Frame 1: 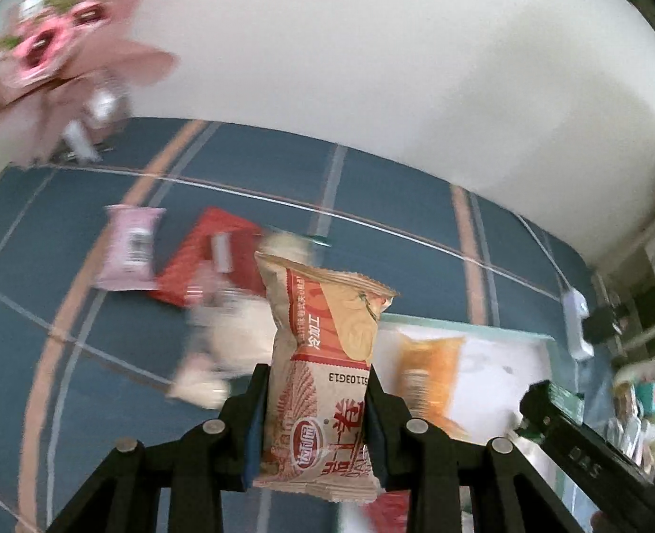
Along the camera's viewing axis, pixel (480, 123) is 35.9 centimeters out.
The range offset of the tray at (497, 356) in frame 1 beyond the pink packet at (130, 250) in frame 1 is 7.1 centimeters.
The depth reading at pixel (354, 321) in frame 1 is 10.2 centimeters.
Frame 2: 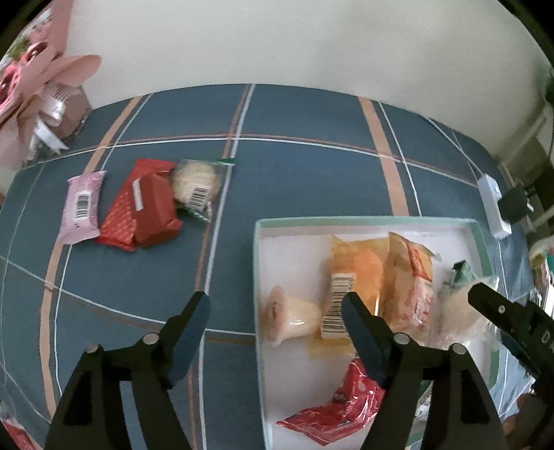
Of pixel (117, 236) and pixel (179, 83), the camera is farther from pixel (179, 83).
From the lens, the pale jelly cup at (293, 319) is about 13.7 centimeters away.
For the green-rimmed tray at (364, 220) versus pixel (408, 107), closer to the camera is the green-rimmed tray at (364, 220).
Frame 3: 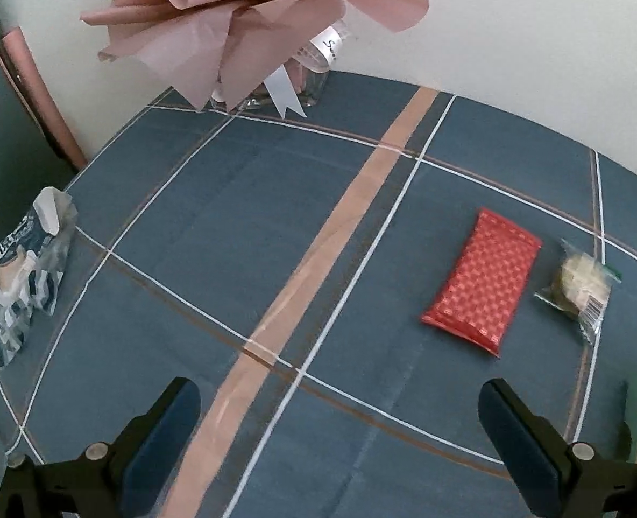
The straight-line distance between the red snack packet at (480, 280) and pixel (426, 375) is 7.7 centimeters.
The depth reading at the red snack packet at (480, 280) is 21.3 centimeters.
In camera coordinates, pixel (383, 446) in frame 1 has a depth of 6.9 centimeters.
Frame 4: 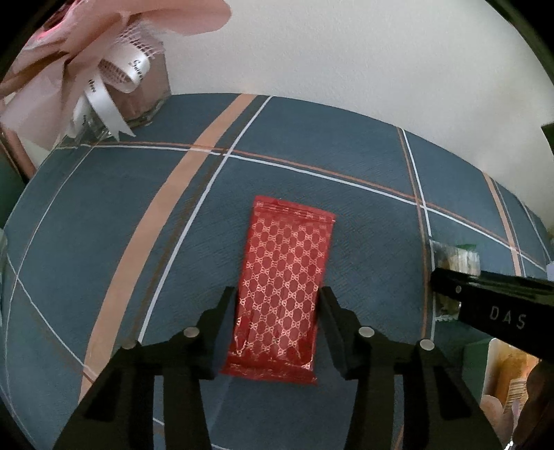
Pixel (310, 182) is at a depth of 17.5 centimeters.
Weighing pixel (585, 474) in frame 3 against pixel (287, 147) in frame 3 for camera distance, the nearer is pixel (585, 474) in frame 3.
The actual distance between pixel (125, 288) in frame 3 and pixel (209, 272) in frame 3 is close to 8.9 centimeters.
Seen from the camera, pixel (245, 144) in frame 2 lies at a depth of 25.8 centimeters.
